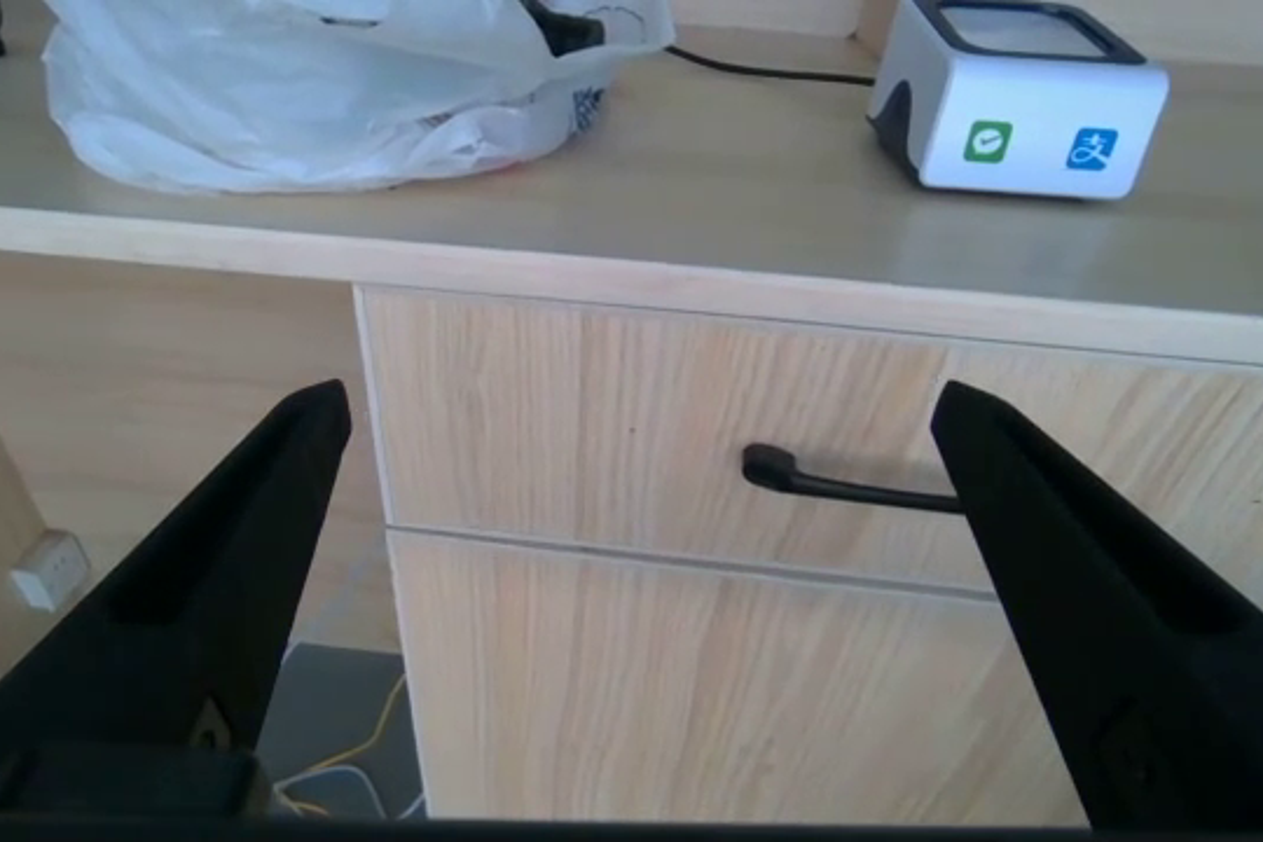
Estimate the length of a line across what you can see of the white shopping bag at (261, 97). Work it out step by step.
Real size ≈ 24.3 cm
Edge pixels: (47, 97), (604, 97)
Size in pixels = 604 - 47 = 557 px
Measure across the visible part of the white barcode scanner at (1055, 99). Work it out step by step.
Real size ≈ 12.9 cm
Edge pixels: (874, 87), (1166, 107)
Size in pixels = √((1166 - 874)² + (107 - 87)²) = 293 px
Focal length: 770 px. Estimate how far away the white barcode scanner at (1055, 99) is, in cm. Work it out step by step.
Distance = focal length · real size / size in pixels = 770 · 12.9 / 293 = 33.9 cm
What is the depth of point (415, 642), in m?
0.440
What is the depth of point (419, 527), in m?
0.387
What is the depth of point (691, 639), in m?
0.412
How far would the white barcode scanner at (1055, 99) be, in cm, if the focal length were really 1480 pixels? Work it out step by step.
Distance = focal length · real size / size in pixels = 1480 · 12.9 / 293 = 65.2 cm
